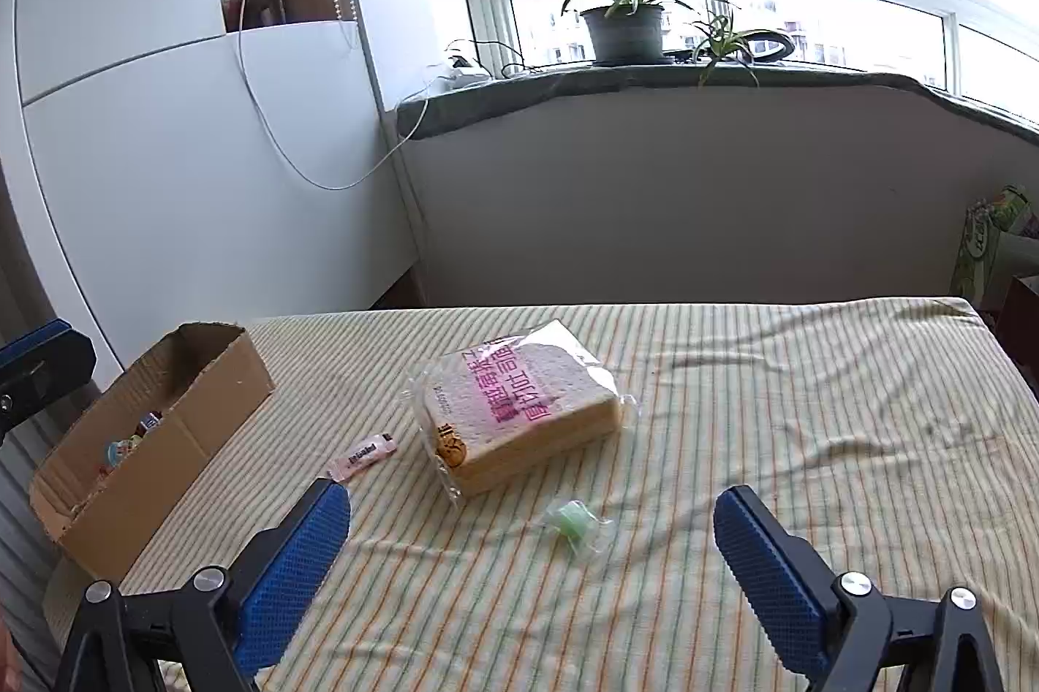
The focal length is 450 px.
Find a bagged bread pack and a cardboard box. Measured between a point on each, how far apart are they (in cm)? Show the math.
Bagged bread pack: at (519, 409), depth ~ 24.3 cm
Cardboard box: at (183, 424), depth ~ 26.5 cm
Offset across the image ~ 25.7 cm
Depth offset = 26.5 - 24.3 = 2.2 cm
Total distance = sqrt(offset across the image**2 + depth offset**2) = sqrt(25.7**2 + 2.2**2) = 25.8 cm
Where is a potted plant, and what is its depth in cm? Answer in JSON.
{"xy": [629, 22], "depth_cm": 57.7}
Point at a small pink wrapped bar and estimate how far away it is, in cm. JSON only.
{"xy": [365, 457], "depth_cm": 27.2}
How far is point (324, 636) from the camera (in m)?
0.17
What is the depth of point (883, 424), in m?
0.21
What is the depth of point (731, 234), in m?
0.67
